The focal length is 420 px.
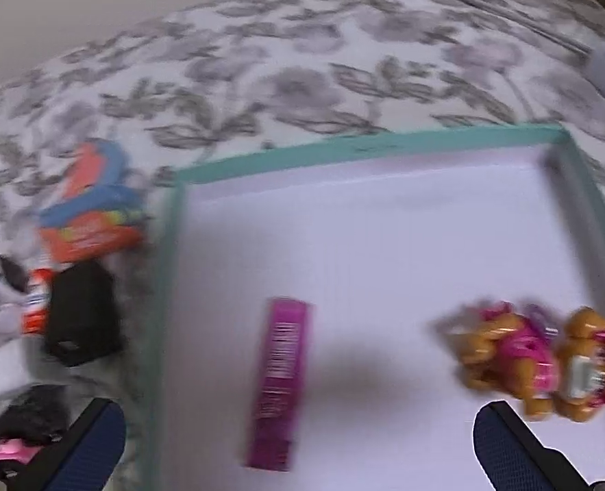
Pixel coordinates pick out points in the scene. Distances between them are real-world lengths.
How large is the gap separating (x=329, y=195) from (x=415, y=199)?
0.161 ft

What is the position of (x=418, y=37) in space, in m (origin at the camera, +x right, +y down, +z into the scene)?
(0.098, -0.178, 0.318)

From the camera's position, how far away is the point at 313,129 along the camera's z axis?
10.90 inches

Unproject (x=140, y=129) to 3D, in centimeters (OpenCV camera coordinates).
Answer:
(-13.1, -9.7, 31.7)

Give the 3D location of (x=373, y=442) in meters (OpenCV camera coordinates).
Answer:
(0.032, 0.085, 0.168)

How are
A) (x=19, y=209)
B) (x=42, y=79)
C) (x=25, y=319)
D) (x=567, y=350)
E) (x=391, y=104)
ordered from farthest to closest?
1. (x=42, y=79)
2. (x=19, y=209)
3. (x=391, y=104)
4. (x=25, y=319)
5. (x=567, y=350)

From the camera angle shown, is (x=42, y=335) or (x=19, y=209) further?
(x=19, y=209)

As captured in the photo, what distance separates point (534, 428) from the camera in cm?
15.6

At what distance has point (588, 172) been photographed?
0.19 metres

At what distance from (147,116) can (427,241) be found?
9.67 inches

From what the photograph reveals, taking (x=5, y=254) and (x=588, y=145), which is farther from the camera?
(x=5, y=254)

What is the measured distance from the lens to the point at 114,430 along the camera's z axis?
0.09 meters

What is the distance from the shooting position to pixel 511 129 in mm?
212

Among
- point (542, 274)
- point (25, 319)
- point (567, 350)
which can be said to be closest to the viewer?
point (567, 350)

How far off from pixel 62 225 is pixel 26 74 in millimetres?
394

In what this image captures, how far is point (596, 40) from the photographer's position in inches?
11.63

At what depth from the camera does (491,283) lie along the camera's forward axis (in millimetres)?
197

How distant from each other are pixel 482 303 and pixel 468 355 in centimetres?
3.0

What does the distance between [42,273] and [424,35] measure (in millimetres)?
346

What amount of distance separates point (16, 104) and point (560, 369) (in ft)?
1.93

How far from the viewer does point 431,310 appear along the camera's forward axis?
0.20m

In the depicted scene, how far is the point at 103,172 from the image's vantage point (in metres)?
0.28

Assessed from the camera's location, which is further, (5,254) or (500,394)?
(5,254)
